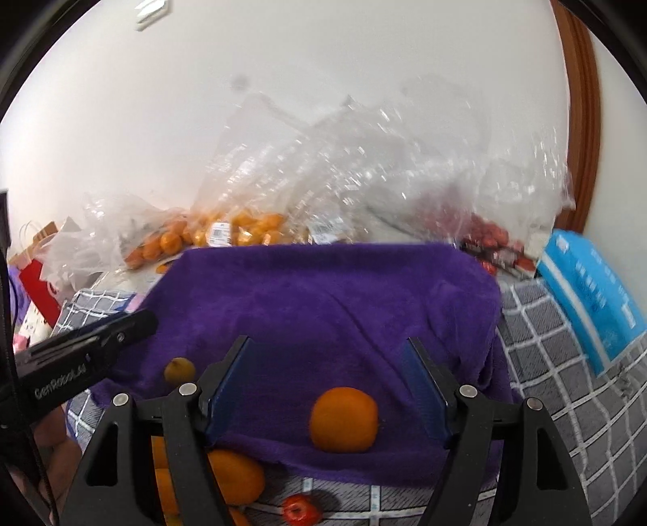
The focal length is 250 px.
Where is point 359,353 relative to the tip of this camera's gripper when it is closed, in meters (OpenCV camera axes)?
(0.024, 0.025, 0.061)

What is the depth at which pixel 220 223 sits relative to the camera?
13.44 inches

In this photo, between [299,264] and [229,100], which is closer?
[299,264]

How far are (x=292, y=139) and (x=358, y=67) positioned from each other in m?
0.155

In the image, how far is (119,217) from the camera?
0.874ft

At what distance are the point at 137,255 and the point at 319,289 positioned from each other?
0.331 meters

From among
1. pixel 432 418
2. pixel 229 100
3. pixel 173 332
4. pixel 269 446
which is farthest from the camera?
pixel 229 100

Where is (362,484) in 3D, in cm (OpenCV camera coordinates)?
(2.1, 12.8, 11.2)

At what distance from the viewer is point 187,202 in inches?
16.30

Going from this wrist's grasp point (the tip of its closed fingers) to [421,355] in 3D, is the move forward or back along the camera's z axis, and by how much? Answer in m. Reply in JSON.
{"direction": "back", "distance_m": 0.036}

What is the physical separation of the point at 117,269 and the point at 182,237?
0.537 feet

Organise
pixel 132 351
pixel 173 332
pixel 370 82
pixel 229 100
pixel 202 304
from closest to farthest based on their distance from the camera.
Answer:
pixel 132 351
pixel 173 332
pixel 202 304
pixel 370 82
pixel 229 100

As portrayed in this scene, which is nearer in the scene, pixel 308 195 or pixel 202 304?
pixel 202 304

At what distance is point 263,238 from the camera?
0.322 meters

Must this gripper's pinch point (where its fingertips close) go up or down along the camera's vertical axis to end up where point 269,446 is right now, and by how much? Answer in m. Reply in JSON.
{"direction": "down", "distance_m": 0.056}

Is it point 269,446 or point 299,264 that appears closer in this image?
point 269,446

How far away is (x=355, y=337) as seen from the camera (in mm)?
202

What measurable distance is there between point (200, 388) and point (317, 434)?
0.076 m

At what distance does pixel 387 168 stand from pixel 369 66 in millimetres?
198

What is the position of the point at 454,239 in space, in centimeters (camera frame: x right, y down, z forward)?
(14.4, -4.1, 25.7)

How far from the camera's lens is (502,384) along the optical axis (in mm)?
120

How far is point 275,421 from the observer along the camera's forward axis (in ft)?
0.492

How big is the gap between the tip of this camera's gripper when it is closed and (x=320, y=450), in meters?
0.061

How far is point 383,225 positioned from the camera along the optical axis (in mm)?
284

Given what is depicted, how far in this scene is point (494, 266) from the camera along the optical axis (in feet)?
0.791

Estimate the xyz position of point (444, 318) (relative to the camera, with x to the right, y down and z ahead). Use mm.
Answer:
(95, 35, 186)

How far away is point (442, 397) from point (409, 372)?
0.030 metres
